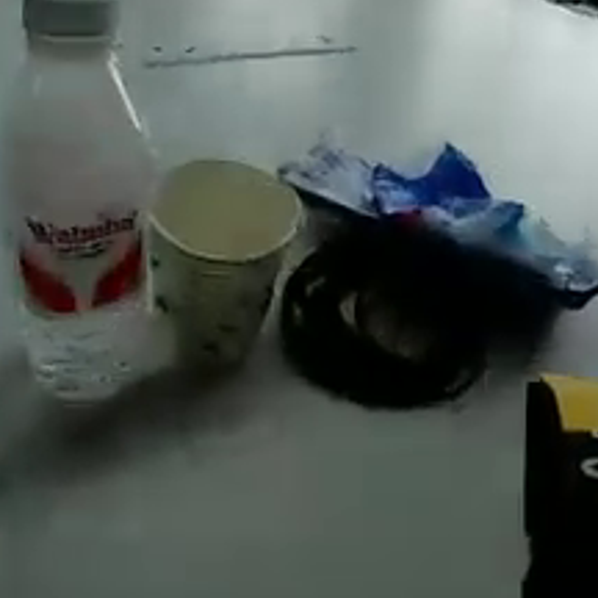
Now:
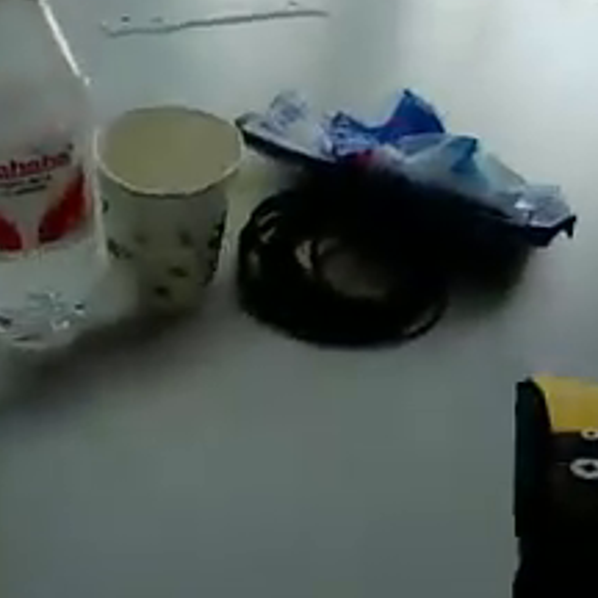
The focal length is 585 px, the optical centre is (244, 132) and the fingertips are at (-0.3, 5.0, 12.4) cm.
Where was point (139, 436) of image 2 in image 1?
[181, 492]
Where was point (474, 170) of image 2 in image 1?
[518, 233]
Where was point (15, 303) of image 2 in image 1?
[59, 355]
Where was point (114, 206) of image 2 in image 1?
[165, 264]
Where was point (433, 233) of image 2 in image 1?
[475, 294]
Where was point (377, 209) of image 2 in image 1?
[422, 267]
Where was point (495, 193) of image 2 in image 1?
[536, 256]
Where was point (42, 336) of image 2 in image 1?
[84, 388]
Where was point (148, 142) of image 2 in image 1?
[203, 202]
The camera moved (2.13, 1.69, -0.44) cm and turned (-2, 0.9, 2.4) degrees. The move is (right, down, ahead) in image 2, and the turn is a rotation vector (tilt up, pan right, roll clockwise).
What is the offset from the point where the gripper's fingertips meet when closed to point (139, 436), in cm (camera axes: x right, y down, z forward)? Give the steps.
Match in image 1: (181, 492)
Lens distortion: too large to triangulate
Depth: about 21.0 cm
Right of the camera: about -4.2 cm
Down from the camera: about 12.2 cm
From the fingertips = (right, down, depth) - fingertips = (-4.2, 12.2, 21.0) - (-0.3, 5.0, 12.4) = (-3.9, 7.2, 8.6) cm
Between the fingers? no
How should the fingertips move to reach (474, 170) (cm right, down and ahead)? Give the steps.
Match in image 1: (518, 233)
Lens distortion: too large to triangulate
Depth: about 28.5 cm
Right of the camera: about 11.9 cm
Down from the camera: about 1.9 cm
From the fingertips = (right, down, depth) - fingertips = (11.9, 1.9, 28.5) - (-0.3, 5.0, 12.4) = (12.2, -3.1, 16.1) cm
Between the fingers? no
